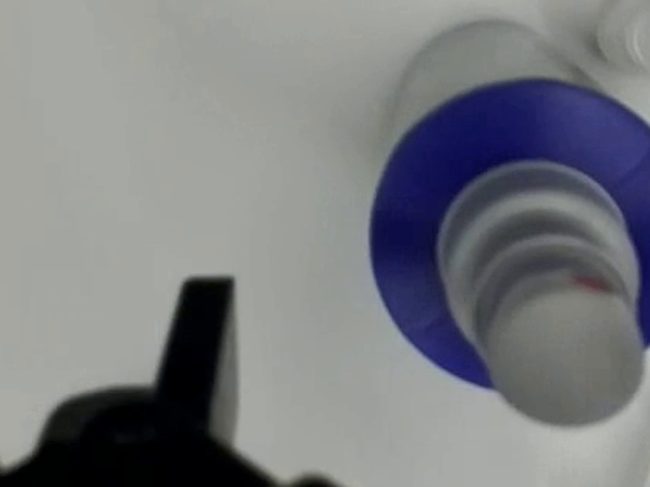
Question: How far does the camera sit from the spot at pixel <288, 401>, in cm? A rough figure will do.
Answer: 33

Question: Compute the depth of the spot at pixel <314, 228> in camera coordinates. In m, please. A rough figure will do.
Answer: 0.32

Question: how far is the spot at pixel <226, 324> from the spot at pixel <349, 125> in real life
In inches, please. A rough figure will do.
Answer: 7

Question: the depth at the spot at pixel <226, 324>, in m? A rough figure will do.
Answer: 0.14

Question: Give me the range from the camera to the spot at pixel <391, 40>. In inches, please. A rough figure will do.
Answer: 12

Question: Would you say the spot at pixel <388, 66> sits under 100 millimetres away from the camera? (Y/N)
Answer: N

